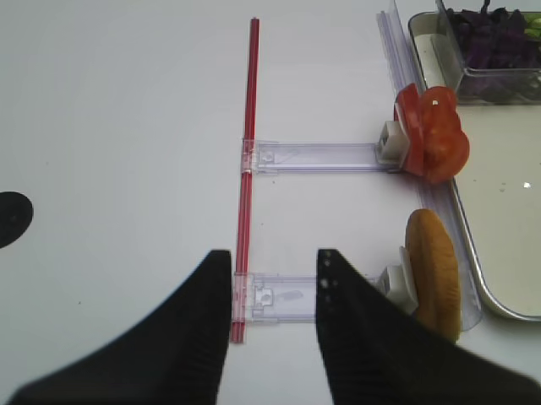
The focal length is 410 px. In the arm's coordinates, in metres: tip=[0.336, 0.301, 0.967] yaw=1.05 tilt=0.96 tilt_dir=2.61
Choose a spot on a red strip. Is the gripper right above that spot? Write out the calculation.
Red strip: at (245, 210)
Where the gripper would land: (270, 387)
Offset right in the image ≈ -0.020 m
Offset up in the image ≈ 0.146 m
Image right, in the arm's axes = (cos(yaw), sin(yaw)) = (cos(1.05), sin(1.05)) = (0.498, 0.867)
Image up, in the arm's axes = (-sin(yaw), cos(yaw)) = (-0.867, 0.498)
Move = offset right * image right + offset up * image up = -0.020 * (0.498, 0.867) + 0.146 * (-0.867, 0.498) = (-0.137, 0.055) m
Goal = tip + move = (0.336, 0.301) + (-0.137, 0.055) = (0.199, 0.356) m
Distance to move = sqrt((-0.137)^2 + 0.055^2) = 0.148 m
Lined up (within 0.02 m)? 0.148 >= 0.02, so no
